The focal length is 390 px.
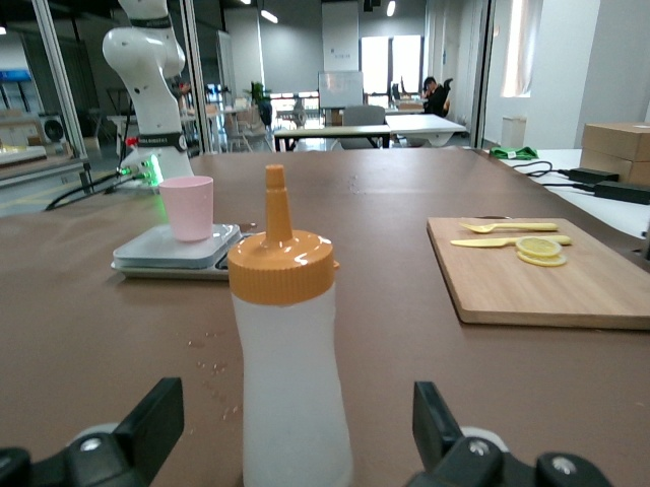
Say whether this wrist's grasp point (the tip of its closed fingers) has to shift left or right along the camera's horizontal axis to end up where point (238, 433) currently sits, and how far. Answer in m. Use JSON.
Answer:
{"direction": "left", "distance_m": 0.056}

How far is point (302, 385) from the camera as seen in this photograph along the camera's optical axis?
201 millimetres

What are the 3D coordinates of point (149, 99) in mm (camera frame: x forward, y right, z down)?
(1006, -459, -376)

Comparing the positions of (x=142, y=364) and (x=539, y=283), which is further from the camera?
(x=539, y=283)

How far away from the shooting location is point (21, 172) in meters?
1.536

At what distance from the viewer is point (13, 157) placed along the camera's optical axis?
1.646 m

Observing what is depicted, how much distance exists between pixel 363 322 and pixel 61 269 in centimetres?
46.8

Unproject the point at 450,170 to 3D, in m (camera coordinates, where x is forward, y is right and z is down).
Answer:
(1.206, 0.377, -0.229)

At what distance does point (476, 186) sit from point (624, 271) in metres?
0.555

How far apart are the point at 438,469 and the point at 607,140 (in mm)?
1240

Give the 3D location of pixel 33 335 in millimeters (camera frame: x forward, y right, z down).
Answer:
(419, -317, 97)

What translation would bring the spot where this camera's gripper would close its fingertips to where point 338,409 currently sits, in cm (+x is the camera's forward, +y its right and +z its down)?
(6.5, 1.7, 3.6)

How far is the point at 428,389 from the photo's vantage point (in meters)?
0.137

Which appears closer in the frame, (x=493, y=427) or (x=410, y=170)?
(x=493, y=427)

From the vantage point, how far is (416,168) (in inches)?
48.94

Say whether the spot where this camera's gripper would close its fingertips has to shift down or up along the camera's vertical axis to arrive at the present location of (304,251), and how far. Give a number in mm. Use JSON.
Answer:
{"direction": "up", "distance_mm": 57}

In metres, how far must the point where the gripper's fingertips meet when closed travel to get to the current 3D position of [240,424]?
0.164

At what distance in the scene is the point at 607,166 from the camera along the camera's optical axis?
1.037 metres

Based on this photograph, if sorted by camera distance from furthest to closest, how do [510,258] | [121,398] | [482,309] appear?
[510,258] → [482,309] → [121,398]

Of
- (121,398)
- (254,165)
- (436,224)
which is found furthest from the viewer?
(254,165)

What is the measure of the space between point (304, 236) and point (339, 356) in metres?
0.202

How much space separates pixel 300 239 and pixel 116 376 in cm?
26.5

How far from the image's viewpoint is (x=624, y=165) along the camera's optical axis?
3.171 feet

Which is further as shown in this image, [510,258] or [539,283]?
[510,258]

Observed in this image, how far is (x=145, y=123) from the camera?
1.033 meters

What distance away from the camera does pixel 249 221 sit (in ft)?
2.572

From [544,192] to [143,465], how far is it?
100.8 centimetres
